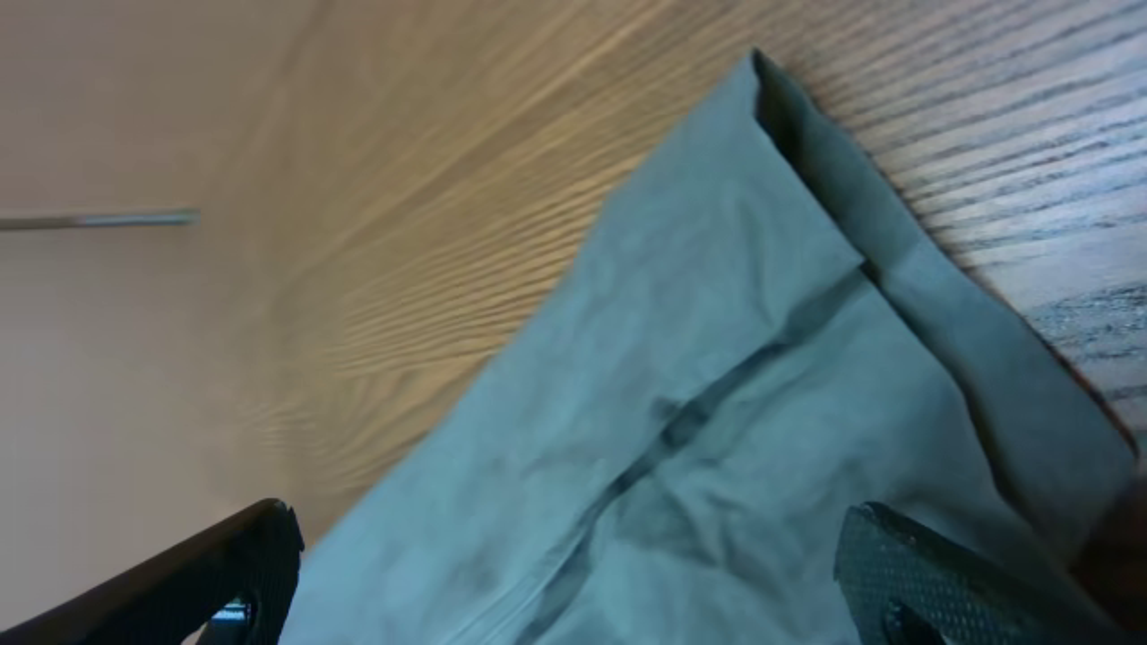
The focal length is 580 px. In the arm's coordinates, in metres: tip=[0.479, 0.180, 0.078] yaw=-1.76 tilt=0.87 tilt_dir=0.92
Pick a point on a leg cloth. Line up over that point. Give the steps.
Leg cloth: pixel (717, 412)
Where the gripper would land: (777, 448)
Error right in the image ≈ -0.015 m
Error up in the image ≈ 0.006 m
Image right, in the arm's axes = (cos(yaw), sin(yaw)) = (cos(-1.76), sin(-1.76)) = (-0.188, -0.982)
Image up, in the arm's axes = (-sin(yaw), cos(yaw)) = (0.982, -0.188)
Move = error right × image right + error up × image up = -0.015 × (-0.188, -0.982) + 0.006 × (0.982, -0.188) = (0.009, 0.014) m
Goal = tip + move = (0.479, 0.180) + (0.009, 0.014) = (0.488, 0.194) m
Distance to move = √(0.009² + 0.014²) = 0.017 m
Lined up before the move (within 0.02 m)? 0.017 < 0.02, so yes
